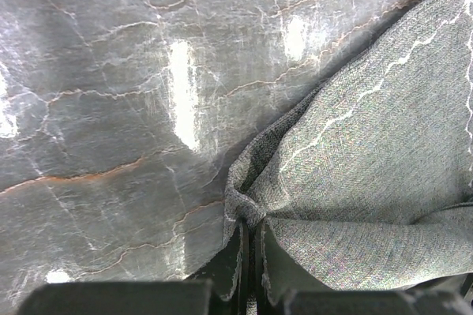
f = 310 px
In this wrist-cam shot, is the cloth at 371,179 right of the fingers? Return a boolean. True
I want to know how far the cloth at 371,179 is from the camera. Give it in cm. Along the camera's viewing axis, the cloth at 371,179 is 19.2 cm out.
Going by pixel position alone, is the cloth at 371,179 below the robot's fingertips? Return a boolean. False.
